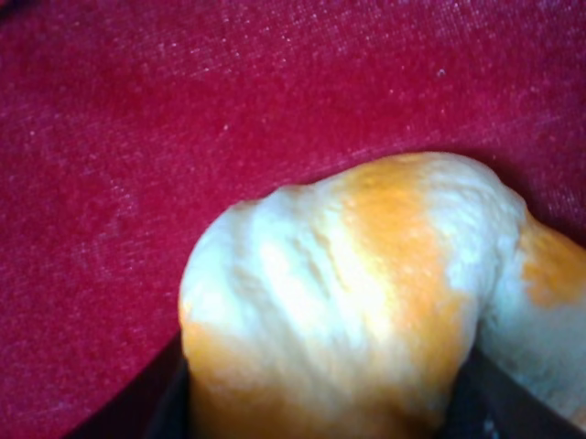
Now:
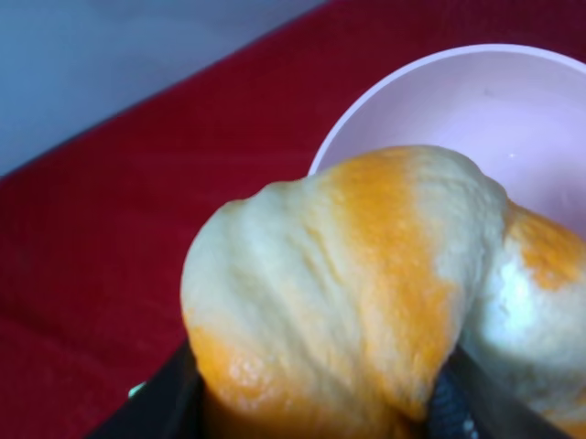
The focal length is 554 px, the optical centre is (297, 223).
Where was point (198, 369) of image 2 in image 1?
on the gripper
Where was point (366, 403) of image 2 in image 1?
moved
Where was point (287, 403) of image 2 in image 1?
moved
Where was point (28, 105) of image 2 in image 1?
out of view
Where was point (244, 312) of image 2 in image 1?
moved
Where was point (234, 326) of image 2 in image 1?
moved
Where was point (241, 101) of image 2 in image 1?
out of view
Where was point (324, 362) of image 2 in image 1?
moved
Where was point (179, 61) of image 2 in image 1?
out of view
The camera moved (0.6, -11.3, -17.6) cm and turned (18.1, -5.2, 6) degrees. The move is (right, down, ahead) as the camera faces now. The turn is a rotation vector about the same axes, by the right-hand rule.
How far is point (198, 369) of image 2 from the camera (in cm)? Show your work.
In image 1: it moves with the camera, so can't triangulate
Depth by eye ≈ 9.7 cm
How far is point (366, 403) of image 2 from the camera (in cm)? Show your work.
In image 1: it moved, so can't triangulate
Depth by eye ≈ 8.8 cm
